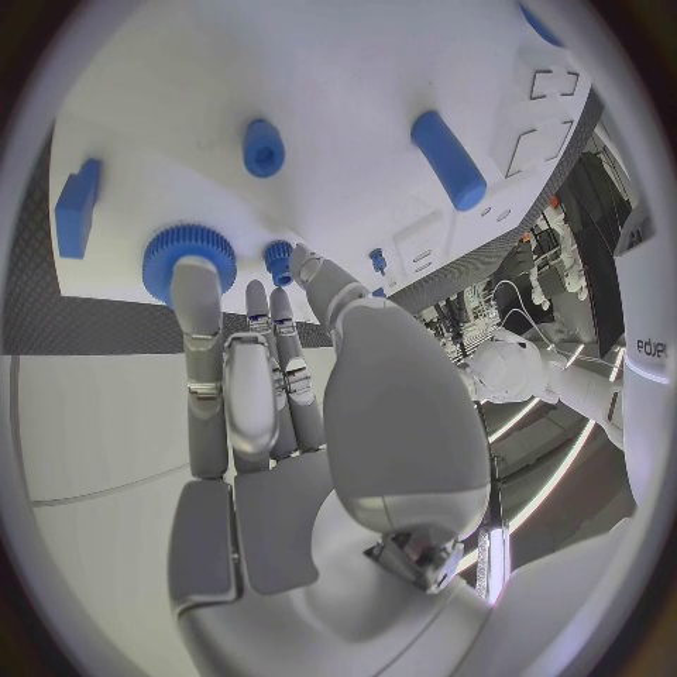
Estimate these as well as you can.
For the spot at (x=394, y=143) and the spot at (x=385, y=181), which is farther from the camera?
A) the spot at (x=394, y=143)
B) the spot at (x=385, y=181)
B)
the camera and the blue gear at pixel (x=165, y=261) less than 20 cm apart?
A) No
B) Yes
B)
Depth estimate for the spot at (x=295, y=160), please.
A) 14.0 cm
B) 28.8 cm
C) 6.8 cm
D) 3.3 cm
C)
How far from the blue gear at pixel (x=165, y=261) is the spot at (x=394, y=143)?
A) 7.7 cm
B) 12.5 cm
B)
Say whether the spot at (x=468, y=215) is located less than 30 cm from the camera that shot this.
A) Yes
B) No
A)
